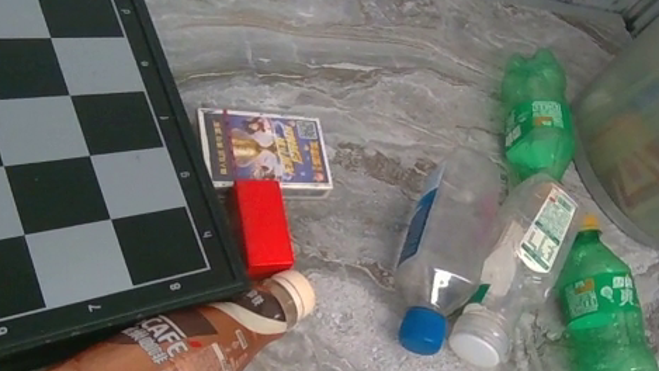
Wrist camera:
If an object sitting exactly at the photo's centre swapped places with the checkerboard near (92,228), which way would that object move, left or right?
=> Left.
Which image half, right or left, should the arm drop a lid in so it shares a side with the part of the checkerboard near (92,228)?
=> Left.
